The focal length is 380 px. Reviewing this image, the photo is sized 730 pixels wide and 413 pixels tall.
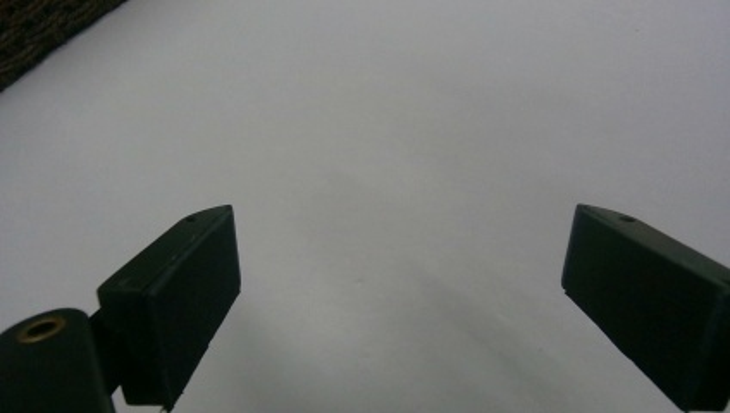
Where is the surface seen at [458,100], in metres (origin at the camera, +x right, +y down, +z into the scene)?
(0.051, -0.057, 0.202)

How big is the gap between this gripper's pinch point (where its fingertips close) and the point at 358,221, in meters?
0.070

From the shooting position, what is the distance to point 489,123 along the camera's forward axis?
0.634ft

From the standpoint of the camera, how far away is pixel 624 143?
17.8cm

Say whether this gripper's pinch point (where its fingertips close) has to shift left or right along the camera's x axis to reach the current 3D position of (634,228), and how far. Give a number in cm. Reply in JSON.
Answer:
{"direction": "right", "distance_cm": 4.8}

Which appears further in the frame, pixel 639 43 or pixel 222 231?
pixel 639 43

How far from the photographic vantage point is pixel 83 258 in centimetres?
19.7

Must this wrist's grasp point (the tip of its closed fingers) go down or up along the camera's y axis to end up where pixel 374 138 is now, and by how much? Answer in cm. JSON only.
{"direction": "up", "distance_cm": 4.3}

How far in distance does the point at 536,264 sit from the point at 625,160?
2.68 inches

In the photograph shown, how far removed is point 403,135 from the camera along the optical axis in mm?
198

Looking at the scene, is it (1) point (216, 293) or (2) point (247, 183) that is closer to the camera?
(1) point (216, 293)

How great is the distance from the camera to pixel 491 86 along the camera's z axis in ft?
0.664

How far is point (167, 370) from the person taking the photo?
6.4cm

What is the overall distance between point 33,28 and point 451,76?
28.7 centimetres

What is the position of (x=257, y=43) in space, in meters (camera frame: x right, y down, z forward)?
(-0.070, -0.107, 0.245)

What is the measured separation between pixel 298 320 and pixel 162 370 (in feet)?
0.347

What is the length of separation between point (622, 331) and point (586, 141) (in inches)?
5.11

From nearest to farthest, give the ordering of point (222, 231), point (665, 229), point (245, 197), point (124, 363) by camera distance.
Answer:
point (124, 363)
point (222, 231)
point (665, 229)
point (245, 197)

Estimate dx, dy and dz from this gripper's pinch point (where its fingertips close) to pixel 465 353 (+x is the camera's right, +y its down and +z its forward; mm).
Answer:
(32, 53, 38)

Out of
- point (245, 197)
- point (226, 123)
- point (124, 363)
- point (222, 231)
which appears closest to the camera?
point (124, 363)

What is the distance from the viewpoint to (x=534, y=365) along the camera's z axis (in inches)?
5.71

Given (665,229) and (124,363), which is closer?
(124,363)

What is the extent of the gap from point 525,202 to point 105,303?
16.3 cm

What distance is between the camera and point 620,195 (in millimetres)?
168

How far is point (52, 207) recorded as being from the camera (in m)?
0.215

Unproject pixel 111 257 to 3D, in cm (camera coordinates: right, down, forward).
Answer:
(-13.3, 2.7, 19.4)

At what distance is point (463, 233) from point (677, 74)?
13.9 cm
